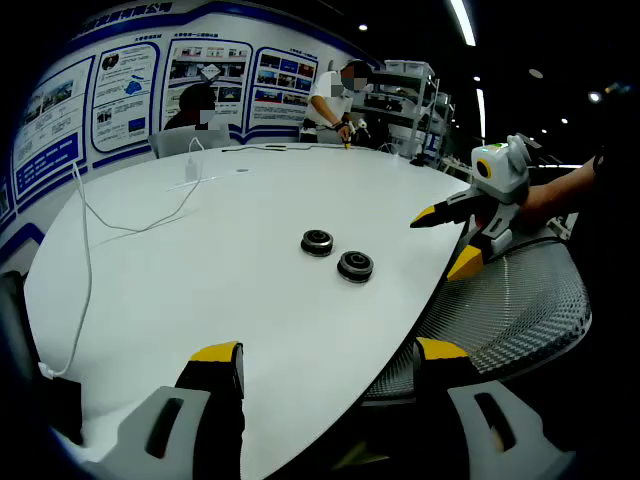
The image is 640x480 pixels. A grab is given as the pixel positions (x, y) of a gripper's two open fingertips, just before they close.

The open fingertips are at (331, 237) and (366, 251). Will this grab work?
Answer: No

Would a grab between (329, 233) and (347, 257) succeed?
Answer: No

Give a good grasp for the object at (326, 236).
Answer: [[293, 243], [339, 249]]

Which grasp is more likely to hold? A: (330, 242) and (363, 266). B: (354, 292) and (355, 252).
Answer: B

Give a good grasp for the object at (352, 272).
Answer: [[329, 262], [378, 276]]

